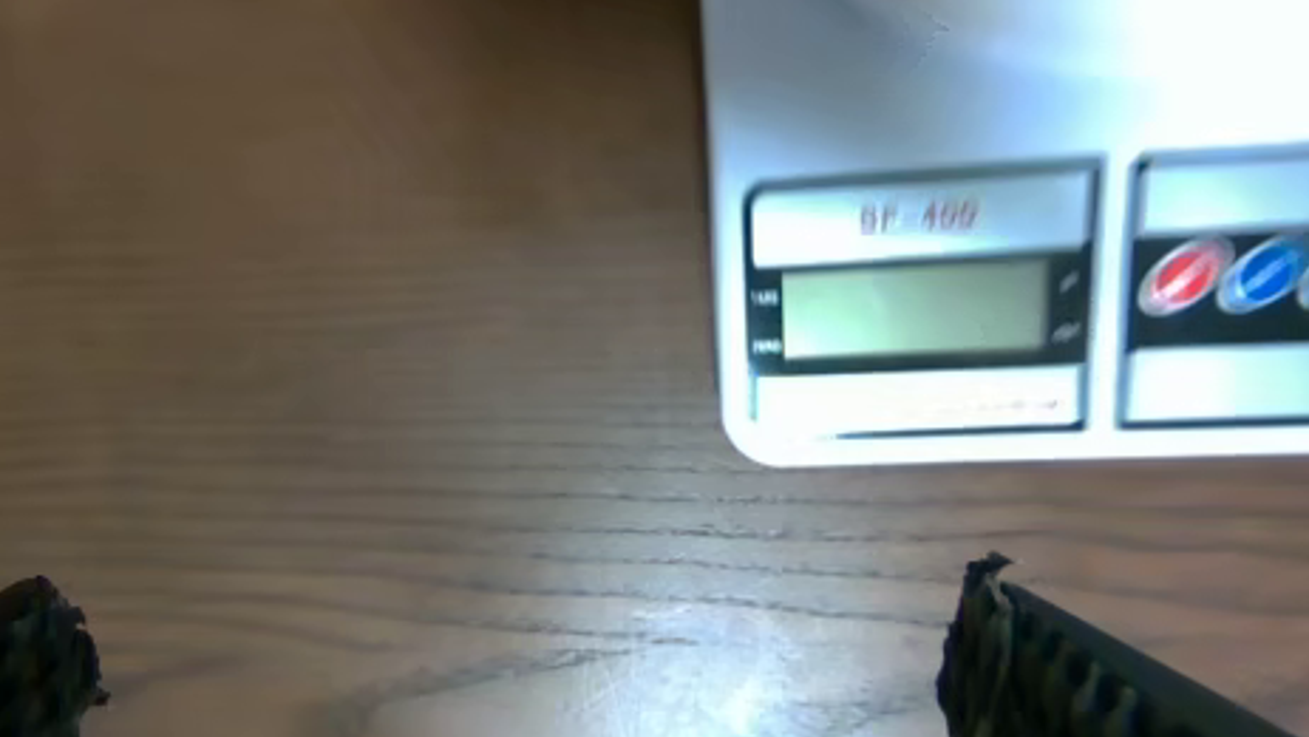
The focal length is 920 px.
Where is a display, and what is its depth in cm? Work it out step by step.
Location: (959, 304)
Edges: (784, 315), (1047, 303)
Size in the image = sqrt((1047 - 784)^2 + (315 - 303)^2) = 263 px
Physical size: about 5.1 cm
Depth = focal length * physical size / size in the image = 920 * 5.1 / 263 = 17.8 cm
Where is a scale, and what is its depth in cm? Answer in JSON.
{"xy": [1061, 75], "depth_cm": 17.0}
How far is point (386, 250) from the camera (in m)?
0.221
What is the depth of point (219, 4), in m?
0.221
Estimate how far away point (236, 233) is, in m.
0.227
